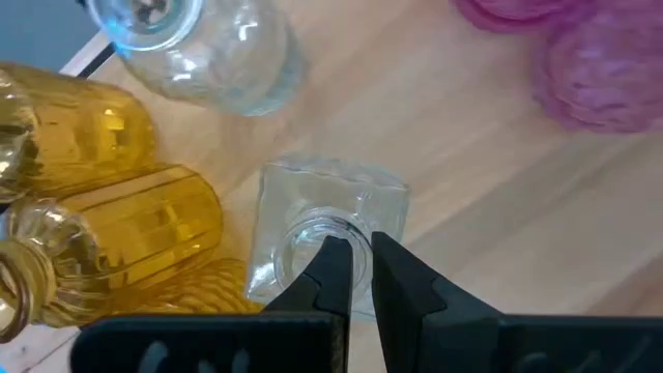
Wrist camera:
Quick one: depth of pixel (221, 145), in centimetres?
approx. 20.1 cm

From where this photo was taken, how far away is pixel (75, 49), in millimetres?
approx. 244 mm

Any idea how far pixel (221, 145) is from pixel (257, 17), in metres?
approx. 0.096 m

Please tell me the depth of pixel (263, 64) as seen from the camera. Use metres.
approx. 0.142 m

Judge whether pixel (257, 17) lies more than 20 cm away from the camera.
no

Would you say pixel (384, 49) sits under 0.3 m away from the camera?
yes

